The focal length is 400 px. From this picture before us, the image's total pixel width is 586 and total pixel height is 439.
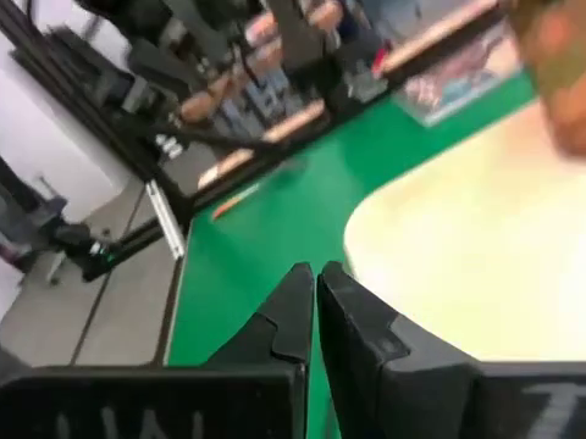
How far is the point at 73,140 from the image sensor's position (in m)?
3.263

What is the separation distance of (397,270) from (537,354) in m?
0.117

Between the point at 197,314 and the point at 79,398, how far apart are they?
409 mm

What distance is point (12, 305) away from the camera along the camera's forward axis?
2698mm

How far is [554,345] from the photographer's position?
233mm

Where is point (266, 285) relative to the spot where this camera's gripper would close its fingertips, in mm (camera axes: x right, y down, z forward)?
(-34, 49, 291)

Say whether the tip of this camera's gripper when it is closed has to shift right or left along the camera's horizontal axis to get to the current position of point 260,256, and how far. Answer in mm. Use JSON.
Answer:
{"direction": "left", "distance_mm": 43}

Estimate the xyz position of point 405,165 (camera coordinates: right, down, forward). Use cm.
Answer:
(11.6, -5.6, 41.3)

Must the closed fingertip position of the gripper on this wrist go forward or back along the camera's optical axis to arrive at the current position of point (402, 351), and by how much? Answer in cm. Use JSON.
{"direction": "back", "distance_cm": 4.8}

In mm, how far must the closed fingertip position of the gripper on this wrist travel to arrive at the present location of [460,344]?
196

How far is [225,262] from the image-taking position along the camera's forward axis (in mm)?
459

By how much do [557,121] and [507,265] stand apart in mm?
124

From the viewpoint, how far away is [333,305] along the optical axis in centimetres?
8.3

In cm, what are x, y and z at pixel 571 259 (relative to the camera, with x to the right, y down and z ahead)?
(17.9, 2.5, 25.7)

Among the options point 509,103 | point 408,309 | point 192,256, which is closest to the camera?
point 408,309

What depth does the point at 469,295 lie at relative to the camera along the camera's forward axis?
0.283 metres

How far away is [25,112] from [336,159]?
3.450 metres

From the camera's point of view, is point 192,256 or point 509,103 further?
point 192,256

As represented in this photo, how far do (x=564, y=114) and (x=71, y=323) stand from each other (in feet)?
7.848

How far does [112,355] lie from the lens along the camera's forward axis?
172.3 cm

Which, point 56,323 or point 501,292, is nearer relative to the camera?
point 501,292

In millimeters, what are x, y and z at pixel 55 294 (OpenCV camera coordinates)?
(-1496, 474, 2463)

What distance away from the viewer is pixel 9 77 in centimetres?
295.0

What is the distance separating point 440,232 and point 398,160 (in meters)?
0.116

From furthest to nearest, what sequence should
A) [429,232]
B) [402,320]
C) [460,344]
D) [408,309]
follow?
1. [429,232]
2. [408,309]
3. [460,344]
4. [402,320]

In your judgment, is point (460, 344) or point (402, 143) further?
point (402, 143)

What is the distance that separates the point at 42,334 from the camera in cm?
220.5
